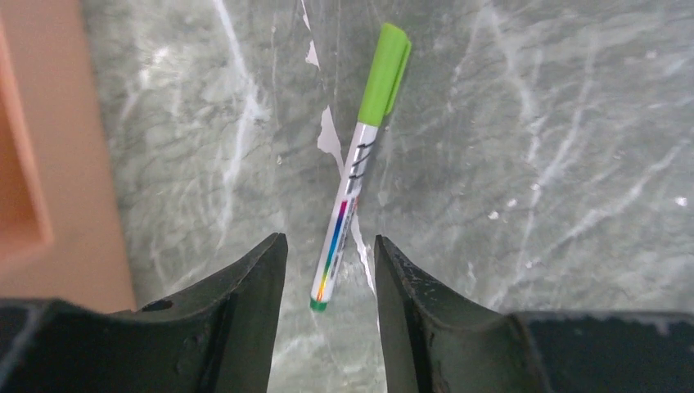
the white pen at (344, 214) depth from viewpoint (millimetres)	171
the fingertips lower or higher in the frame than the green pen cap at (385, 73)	lower
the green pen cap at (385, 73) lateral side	right
